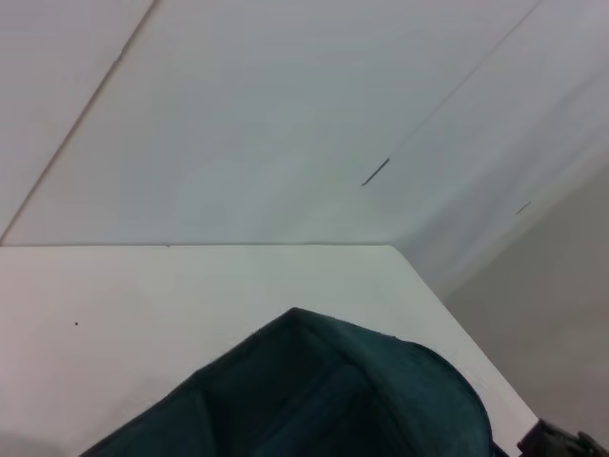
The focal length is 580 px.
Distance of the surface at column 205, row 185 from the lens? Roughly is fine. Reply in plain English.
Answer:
I'd say 0.47 m.
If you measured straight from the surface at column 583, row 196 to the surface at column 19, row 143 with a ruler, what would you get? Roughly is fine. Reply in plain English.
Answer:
About 1.41 m.
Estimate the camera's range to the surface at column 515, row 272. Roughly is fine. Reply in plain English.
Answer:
Roughly 1.54 m from the viewpoint.
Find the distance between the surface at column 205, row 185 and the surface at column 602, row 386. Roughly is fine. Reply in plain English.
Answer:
Roughly 1.37 m in a straight line.
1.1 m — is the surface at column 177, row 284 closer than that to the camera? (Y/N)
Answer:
Y.
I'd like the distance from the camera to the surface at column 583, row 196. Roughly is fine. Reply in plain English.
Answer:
Depth: 1.44 m.
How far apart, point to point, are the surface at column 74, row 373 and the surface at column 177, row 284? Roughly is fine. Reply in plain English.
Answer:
Somewhere around 0.14 m.
